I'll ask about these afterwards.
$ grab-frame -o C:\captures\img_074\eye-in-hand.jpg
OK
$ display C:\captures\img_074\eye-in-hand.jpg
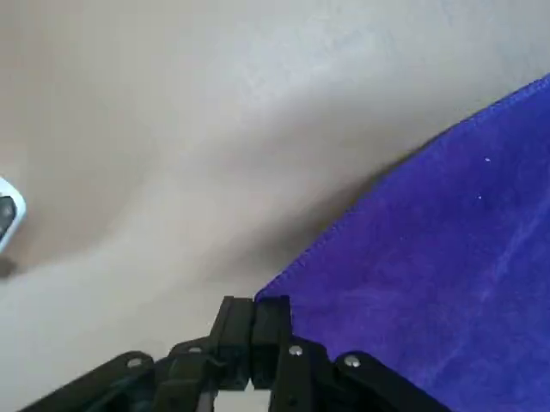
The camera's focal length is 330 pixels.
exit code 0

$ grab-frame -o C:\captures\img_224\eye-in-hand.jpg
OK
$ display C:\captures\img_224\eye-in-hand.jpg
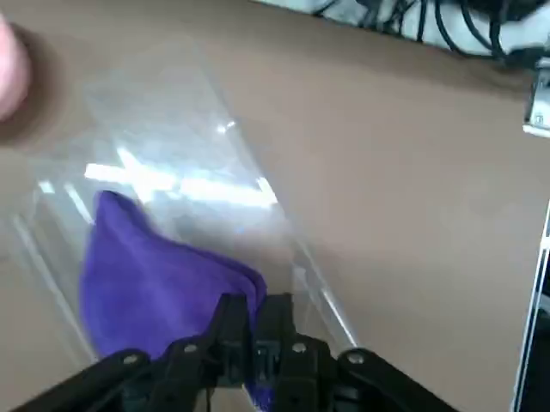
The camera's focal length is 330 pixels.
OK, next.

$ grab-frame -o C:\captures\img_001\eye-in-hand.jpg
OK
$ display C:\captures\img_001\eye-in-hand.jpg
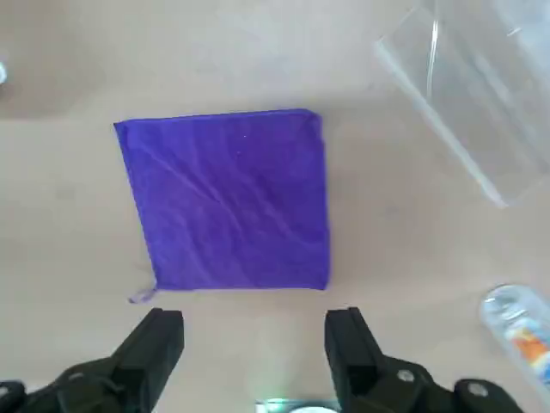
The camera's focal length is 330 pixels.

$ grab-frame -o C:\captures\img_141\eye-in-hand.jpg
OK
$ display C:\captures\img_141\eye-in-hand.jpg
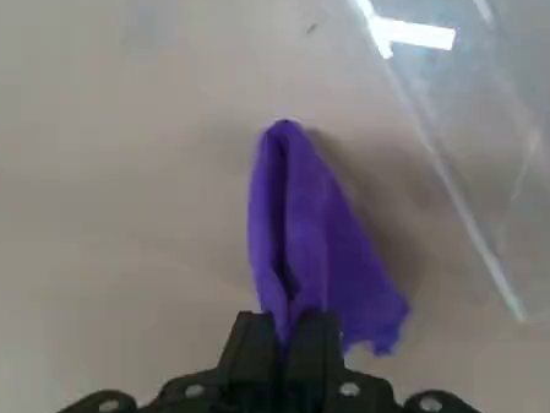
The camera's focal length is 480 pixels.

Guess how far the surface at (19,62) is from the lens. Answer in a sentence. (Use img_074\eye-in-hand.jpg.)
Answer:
The camera is 23 centimeters from the surface at (19,62).
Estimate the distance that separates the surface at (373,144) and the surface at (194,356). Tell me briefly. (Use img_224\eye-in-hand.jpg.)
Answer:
About 32 centimeters, straight-line.
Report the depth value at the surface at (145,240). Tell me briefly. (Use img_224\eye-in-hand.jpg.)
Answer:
22 centimeters from the camera.
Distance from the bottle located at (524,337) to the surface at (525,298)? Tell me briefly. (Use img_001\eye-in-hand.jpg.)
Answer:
Best guess: 8 centimeters.
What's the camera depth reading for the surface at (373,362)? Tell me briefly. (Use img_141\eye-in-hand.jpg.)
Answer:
38 centimeters from the camera.
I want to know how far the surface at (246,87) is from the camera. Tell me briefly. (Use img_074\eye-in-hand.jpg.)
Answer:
Looks like 21 centimeters.
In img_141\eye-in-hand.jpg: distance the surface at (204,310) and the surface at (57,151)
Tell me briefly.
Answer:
Estimated: 17 centimeters.
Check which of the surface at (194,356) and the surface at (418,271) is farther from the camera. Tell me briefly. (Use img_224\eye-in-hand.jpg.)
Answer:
Looks like the surface at (418,271).
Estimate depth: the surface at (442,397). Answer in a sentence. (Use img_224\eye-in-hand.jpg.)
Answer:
It's roughly 37 centimeters from the lens.
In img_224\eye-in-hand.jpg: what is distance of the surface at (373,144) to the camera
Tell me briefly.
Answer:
Roughly 37 centimeters from the viewpoint.
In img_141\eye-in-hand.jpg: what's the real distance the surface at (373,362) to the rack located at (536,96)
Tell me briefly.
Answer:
Roughly 23 centimeters in a straight line.
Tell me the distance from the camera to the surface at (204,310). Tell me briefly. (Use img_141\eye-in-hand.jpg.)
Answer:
40 centimeters from the camera.
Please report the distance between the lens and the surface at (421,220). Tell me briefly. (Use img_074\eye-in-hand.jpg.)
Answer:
About 22 centimeters from the camera.
